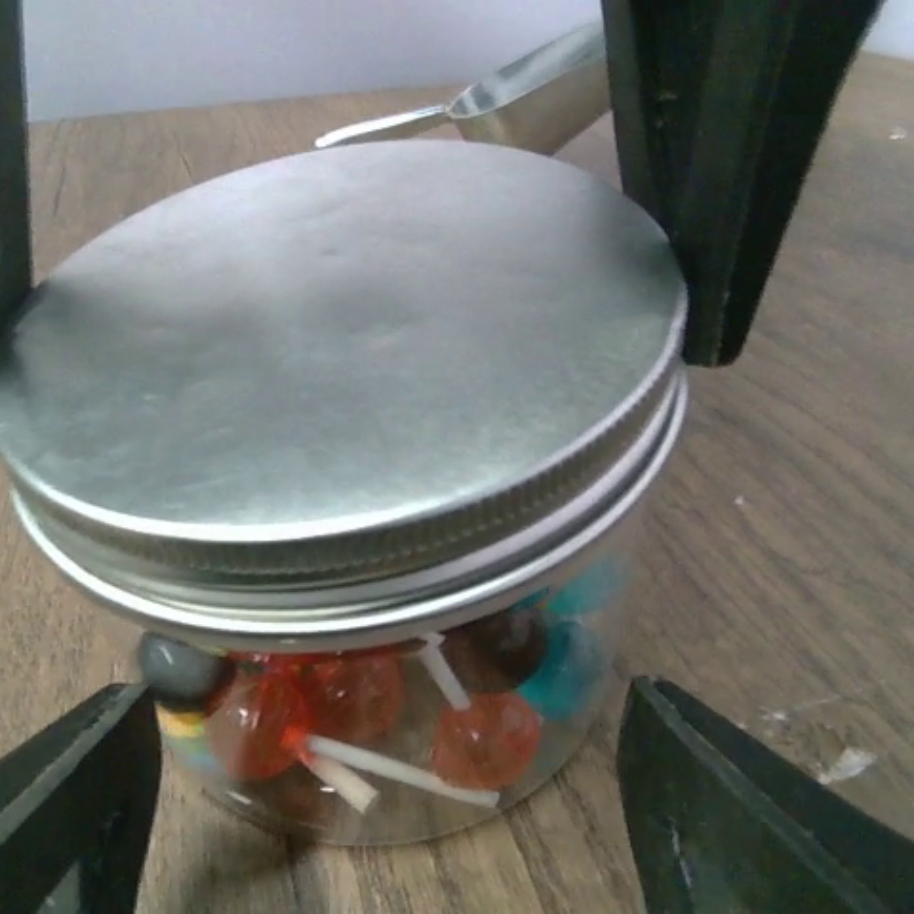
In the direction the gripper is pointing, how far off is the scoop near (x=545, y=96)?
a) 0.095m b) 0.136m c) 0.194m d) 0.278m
d
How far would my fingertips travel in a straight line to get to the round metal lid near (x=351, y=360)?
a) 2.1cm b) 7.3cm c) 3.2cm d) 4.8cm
d
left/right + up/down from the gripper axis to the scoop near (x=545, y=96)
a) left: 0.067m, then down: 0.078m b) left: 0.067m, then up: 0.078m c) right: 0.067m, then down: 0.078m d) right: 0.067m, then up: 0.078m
d
